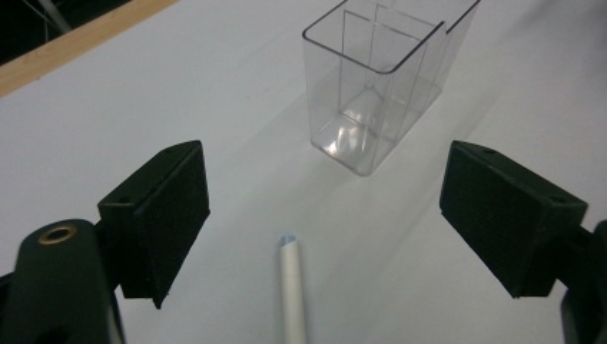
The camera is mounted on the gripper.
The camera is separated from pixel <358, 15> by 22 centimetres.
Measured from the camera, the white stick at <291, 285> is 20 centimetres away.
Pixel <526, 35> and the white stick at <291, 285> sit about 35 centimetres from each other.
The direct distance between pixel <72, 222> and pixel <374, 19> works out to 24 centimetres.
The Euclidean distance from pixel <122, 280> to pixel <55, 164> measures 28 centimetres.
